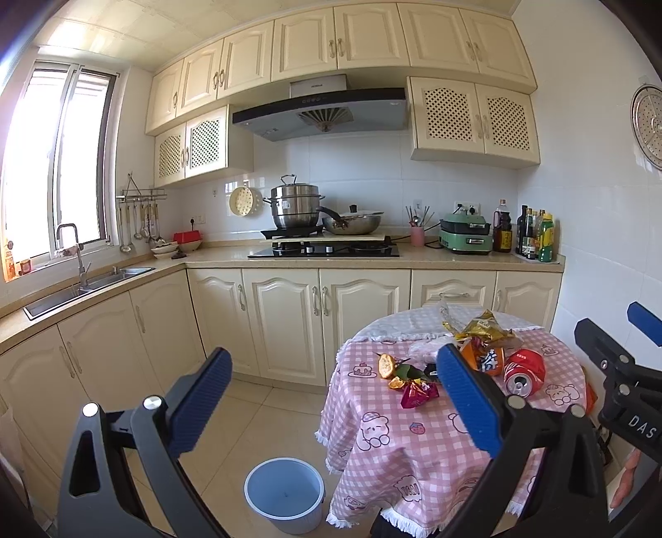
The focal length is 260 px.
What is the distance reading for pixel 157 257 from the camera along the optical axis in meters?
1.51

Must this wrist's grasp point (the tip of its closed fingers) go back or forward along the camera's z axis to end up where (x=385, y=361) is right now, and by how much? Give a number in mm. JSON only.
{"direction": "forward", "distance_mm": 325}

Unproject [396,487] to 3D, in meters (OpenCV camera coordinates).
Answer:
(0.108, 0.363, 0.319)

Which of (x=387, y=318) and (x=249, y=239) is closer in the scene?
(x=387, y=318)

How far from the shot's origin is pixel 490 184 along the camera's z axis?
4.430 ft

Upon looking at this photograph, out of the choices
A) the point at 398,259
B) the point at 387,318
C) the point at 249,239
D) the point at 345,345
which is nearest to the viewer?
the point at 345,345

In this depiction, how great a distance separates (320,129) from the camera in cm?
131.9

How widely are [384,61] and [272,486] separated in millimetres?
1913

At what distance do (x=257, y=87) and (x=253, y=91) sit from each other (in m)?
0.05

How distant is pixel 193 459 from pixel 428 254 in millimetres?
1490

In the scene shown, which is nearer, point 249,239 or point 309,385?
point 309,385

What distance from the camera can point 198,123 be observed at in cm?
133.7

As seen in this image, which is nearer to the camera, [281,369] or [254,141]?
[281,369]

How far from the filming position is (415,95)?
3.430 feet

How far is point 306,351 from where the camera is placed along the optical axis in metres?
1.27

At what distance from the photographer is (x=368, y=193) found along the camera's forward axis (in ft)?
5.06

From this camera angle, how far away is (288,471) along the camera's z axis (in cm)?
67.7

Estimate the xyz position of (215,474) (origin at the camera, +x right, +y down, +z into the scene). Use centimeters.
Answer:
(-51.1, 85.3, 77.0)

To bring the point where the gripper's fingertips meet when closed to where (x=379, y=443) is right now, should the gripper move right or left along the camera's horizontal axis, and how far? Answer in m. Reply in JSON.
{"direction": "right", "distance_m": 0.070}

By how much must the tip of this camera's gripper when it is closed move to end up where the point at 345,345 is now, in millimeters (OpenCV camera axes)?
(28, 126, 457)

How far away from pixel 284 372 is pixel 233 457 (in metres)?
0.58

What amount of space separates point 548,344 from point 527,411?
618mm

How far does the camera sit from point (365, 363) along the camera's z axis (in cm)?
49.9

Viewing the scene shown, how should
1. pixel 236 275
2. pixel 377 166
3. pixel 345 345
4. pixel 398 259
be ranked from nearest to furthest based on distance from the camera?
pixel 345 345 < pixel 398 259 < pixel 236 275 < pixel 377 166

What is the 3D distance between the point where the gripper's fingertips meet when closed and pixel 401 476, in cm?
35.4

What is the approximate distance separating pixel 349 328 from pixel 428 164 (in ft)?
3.63

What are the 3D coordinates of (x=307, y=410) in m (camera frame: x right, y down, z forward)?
(-0.139, 0.714, 1.230)
